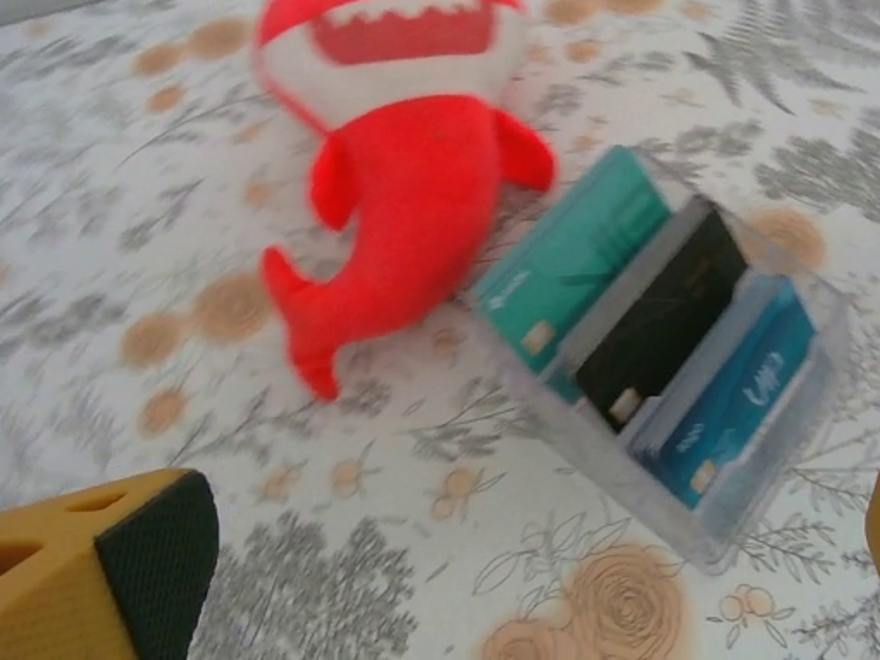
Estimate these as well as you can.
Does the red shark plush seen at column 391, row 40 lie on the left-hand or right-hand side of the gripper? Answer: left
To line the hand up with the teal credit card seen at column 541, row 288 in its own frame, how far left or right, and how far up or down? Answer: right 0.2cm and down 4.8cm
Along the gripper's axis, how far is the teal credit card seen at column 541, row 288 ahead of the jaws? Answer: 14.8cm
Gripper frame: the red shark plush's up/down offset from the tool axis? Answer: up 2.7cm
